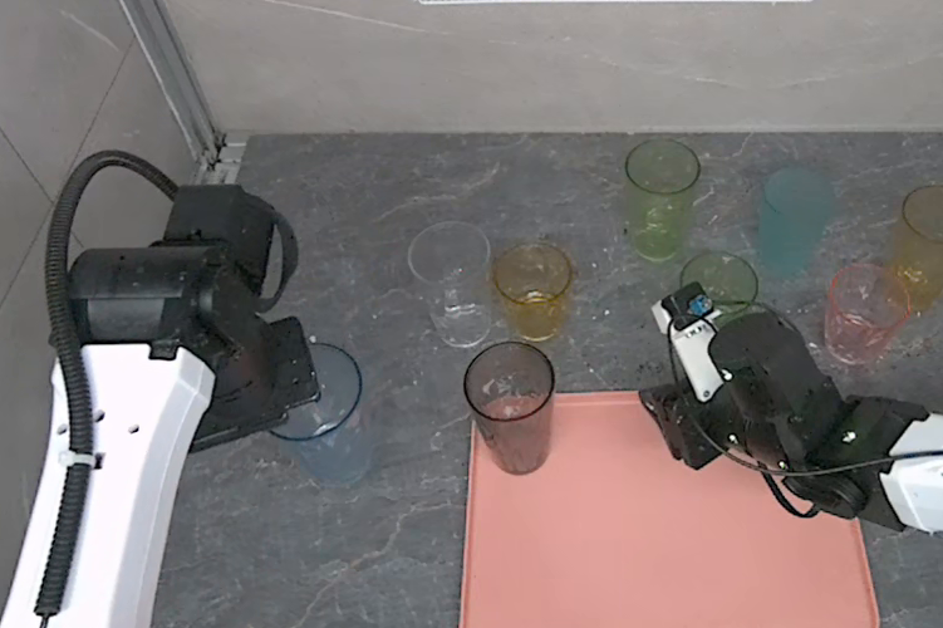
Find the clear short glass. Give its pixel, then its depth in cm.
(450, 259), 110.7 cm
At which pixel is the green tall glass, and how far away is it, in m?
(661, 185), 1.000 m
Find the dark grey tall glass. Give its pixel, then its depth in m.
(501, 377), 0.841 m
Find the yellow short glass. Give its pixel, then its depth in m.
(534, 289), 1.079 m
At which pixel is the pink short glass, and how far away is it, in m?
(864, 315), 1.033 m
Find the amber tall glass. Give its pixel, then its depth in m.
(932, 238), 0.952 m
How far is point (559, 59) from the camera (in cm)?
118.2
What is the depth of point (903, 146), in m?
1.245
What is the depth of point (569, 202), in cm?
116.7
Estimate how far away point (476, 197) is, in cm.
117.2
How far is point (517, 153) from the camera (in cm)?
122.5
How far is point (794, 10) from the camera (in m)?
1.126
